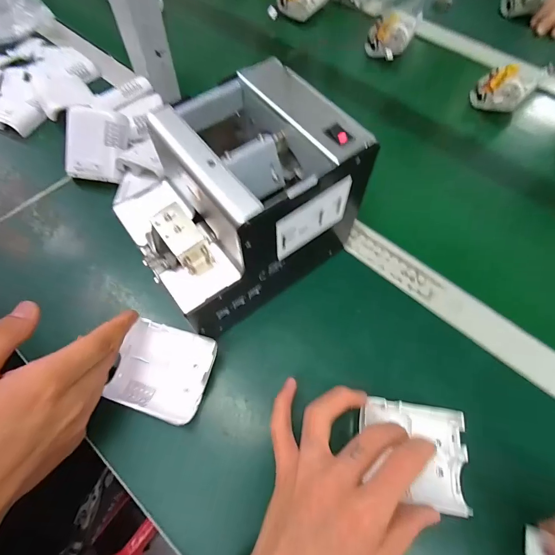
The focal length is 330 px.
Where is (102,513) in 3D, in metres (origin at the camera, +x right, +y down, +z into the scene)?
(-0.237, 0.318, 0.450)

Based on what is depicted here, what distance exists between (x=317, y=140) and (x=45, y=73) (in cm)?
45.1

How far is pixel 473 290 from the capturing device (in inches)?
23.44

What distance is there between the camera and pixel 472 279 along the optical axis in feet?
1.949

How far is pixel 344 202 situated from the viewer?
10.74 inches

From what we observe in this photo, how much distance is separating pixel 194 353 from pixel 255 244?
0.123 m

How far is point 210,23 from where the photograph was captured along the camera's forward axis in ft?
1.941

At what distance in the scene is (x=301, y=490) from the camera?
0.212 m

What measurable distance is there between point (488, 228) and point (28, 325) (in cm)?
63.4

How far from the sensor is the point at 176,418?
10.60 inches

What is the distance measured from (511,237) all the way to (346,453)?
0.495 meters

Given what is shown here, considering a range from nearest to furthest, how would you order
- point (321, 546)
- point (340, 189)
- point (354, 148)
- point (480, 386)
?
point (321, 546) → point (354, 148) → point (340, 189) → point (480, 386)

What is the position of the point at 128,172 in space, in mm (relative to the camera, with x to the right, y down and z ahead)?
(-173, -123, 388)

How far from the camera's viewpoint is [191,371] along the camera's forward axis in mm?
294

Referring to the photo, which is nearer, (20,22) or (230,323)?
(230,323)

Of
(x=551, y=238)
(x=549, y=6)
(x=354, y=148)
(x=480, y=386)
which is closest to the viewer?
(x=354, y=148)

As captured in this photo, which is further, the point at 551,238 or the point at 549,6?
the point at 549,6

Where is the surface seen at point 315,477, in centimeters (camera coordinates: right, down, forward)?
(2.4, 12.8, 21.3)

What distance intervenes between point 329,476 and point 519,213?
1.706 feet

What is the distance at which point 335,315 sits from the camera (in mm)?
363

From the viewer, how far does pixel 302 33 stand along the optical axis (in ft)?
2.100

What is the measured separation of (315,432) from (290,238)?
142 millimetres

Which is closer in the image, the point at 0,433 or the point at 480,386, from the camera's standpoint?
the point at 0,433
